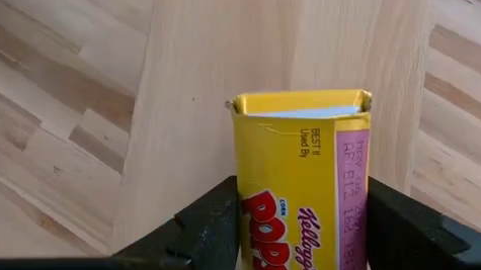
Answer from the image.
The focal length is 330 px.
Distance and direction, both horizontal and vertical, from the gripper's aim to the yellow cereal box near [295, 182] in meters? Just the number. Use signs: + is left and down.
+0.005, -0.015
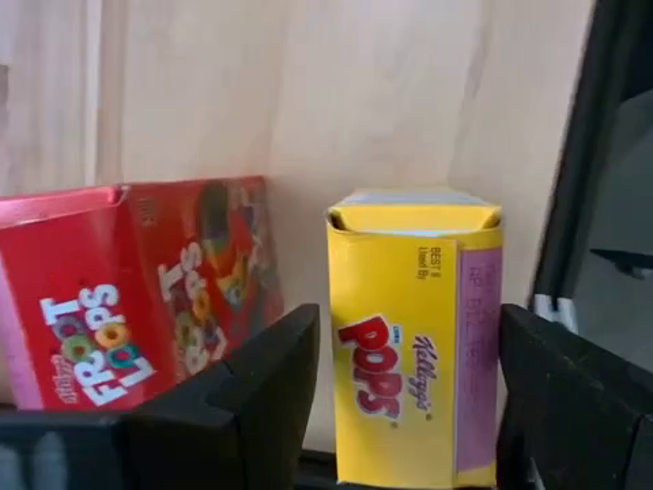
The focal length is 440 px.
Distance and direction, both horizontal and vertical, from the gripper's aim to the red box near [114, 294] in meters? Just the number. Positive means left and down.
+0.072, -0.009
